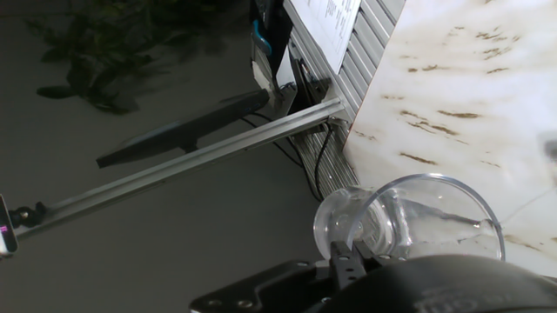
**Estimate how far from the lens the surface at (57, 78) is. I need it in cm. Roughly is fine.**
146 cm

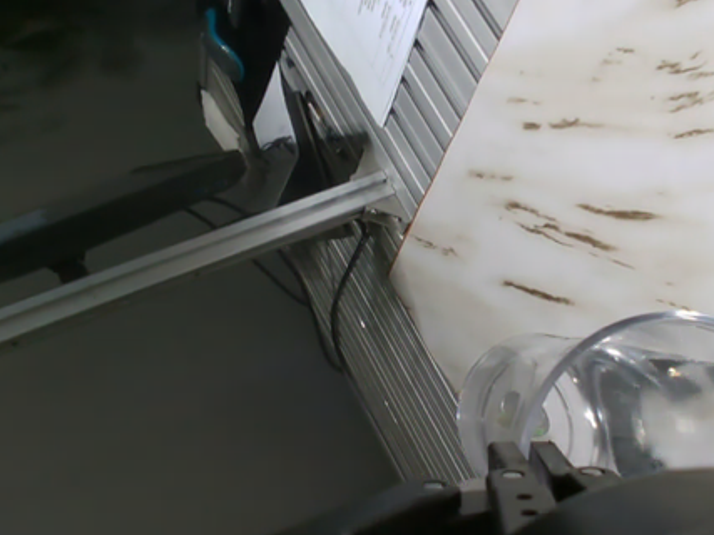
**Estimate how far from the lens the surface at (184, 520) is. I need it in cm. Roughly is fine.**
113 cm

